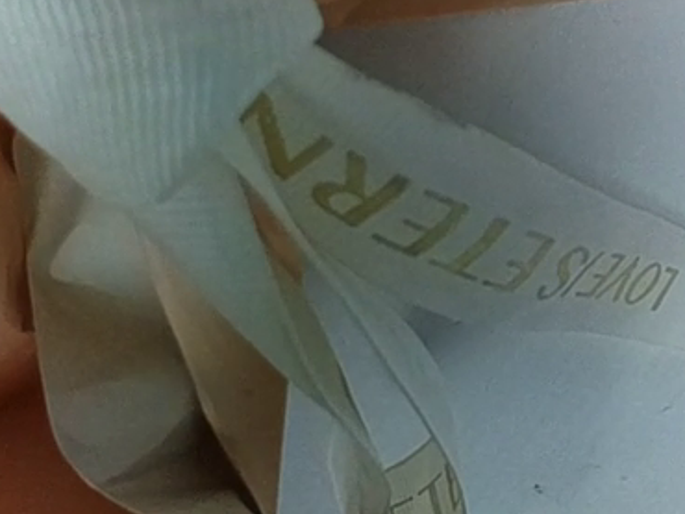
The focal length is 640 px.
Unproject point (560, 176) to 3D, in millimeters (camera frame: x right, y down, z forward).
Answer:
(46, -17, 128)

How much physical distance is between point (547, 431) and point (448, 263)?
4.4 cm

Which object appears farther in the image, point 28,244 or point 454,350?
point 454,350

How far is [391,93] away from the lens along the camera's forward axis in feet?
0.40

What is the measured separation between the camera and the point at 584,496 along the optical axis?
134 millimetres

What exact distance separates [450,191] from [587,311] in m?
0.04

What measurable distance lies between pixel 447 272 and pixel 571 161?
1.43 inches

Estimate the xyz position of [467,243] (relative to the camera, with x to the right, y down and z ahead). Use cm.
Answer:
(2.5, -0.3, 12.6)

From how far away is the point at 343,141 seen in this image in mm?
123

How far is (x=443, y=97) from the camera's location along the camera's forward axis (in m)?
0.12

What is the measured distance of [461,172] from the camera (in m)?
0.12

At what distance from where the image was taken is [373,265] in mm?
126

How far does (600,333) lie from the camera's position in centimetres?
13.2

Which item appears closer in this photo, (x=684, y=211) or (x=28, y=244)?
(x=28, y=244)

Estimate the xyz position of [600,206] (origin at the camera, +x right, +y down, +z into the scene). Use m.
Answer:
(0.055, -0.011, 0.129)

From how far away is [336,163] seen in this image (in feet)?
0.41

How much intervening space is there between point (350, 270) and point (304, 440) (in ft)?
0.12

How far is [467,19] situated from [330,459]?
0.10 meters

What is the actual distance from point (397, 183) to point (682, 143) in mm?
70

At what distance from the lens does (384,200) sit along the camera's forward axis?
0.12 meters
